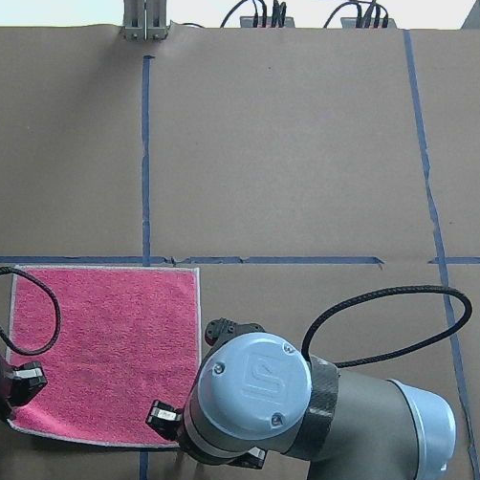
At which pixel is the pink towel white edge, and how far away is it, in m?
(130, 338), 0.853 m
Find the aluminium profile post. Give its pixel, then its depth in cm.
(143, 18), 99.2 cm
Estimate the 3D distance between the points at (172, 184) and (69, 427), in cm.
37.4
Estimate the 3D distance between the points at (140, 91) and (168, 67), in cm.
6.9
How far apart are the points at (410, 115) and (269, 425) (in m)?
0.709
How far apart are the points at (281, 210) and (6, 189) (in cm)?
38.5
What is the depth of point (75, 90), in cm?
99.0
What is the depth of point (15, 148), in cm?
95.8
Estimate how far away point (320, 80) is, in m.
1.006
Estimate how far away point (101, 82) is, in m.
1.001
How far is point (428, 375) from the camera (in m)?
0.845
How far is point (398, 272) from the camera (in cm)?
89.4
